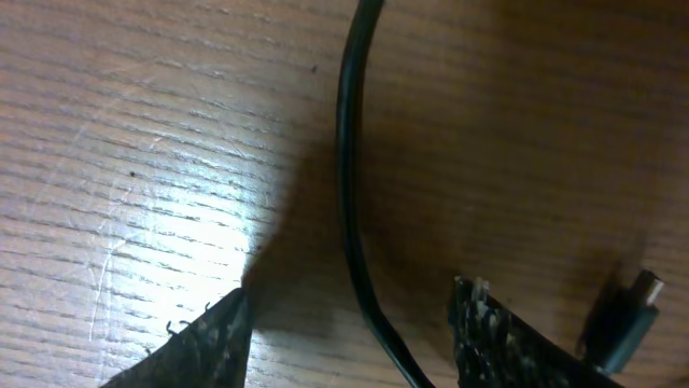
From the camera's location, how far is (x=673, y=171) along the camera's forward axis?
0.290ft

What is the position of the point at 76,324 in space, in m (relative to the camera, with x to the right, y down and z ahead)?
(-0.076, 0.038, 0.099)

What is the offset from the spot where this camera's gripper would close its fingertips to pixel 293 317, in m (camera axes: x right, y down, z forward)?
(-0.013, 0.000, 0.004)

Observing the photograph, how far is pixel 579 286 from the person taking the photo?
0.096 meters

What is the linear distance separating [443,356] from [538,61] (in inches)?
3.26

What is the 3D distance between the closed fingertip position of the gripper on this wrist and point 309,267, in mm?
17

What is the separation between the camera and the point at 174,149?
0.087 m

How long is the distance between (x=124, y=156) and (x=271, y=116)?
0.128 feet

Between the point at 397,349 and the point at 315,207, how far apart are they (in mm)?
47

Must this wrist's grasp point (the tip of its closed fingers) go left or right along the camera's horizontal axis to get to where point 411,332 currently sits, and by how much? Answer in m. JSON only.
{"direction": "right", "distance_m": 0.020}

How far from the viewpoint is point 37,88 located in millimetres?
84

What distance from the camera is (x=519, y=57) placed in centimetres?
8.2

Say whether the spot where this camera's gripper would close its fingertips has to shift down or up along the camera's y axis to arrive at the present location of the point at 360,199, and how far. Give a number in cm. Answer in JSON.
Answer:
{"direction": "up", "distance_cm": 3.3}

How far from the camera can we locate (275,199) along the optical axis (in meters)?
0.090

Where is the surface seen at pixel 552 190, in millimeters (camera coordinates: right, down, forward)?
(54, -1, 89)

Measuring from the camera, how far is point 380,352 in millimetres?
101

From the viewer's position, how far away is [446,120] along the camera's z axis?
8.5 cm

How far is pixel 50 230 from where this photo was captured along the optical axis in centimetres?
9.2

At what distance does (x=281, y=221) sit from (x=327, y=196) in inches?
0.55

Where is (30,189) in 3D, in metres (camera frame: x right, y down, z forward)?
(-0.081, -0.001, 0.090)

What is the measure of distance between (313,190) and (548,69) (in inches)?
2.50

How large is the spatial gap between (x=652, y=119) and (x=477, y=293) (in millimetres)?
61
